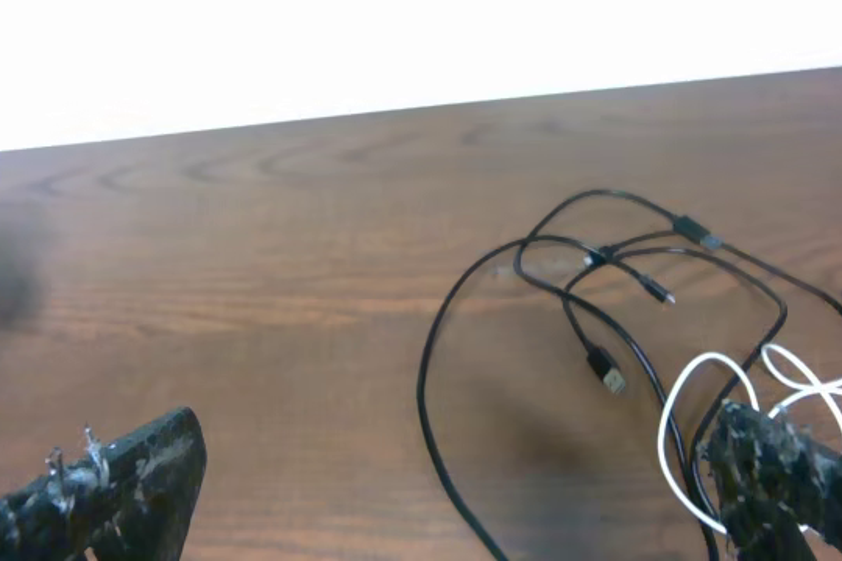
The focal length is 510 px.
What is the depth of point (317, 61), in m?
0.589
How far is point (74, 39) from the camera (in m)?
0.572
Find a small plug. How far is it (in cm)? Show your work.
Location: (601, 360)
Endpoints: (591, 351), (622, 388)
Size in the image = sqrt((622 - 591)**2 + (388 - 351)**2) = 48 px
Physical size ~ 3.2 cm
Distance from the camera = focal length * physical size / size in the image = 510 * 3.2 / 48 = 34.0 cm
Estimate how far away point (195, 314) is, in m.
0.437
